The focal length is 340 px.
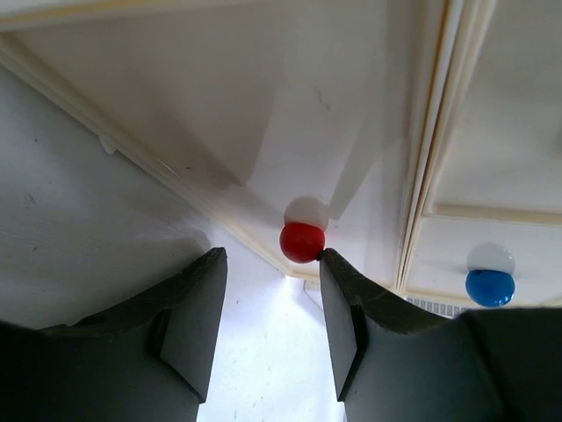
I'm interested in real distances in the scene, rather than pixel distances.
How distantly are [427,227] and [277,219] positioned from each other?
0.186 ft

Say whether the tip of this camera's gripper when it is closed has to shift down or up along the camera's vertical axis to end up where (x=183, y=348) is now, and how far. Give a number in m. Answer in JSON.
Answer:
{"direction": "down", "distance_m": 0.018}

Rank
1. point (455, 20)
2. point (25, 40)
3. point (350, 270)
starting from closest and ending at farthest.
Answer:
point (455, 20) < point (25, 40) < point (350, 270)

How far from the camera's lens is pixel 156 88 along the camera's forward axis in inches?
2.69

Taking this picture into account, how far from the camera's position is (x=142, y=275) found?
110 millimetres

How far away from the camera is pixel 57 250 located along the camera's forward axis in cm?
8.1

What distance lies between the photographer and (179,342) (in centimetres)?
8.4

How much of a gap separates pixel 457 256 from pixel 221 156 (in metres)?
0.100

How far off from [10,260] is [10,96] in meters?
0.034

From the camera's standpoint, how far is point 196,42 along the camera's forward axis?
0.179 feet

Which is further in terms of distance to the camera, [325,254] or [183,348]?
[325,254]

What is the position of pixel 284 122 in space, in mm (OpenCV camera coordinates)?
(0, -19, 71)

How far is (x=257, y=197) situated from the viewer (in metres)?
0.118

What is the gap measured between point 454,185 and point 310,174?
3.5cm

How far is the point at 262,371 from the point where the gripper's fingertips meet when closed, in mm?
119

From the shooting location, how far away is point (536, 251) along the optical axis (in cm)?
11.0

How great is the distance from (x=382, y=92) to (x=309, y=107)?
14 mm

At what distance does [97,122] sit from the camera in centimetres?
8.4

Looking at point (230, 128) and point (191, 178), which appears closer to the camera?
point (230, 128)

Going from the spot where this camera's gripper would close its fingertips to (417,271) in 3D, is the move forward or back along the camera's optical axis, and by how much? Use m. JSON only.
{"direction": "forward", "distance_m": 0.020}

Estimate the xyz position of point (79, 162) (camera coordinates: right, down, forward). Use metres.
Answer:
(-0.051, -0.013, 0.084)

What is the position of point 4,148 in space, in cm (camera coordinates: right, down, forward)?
(-5.6, -1.4, 6.8)

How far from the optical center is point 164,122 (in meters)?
0.081

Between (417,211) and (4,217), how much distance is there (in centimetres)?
9.9

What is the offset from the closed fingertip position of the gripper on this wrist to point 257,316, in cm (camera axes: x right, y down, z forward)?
(-1.0, 4.5, 6.2)

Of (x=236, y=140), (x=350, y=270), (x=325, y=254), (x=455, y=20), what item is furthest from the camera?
(x=325, y=254)
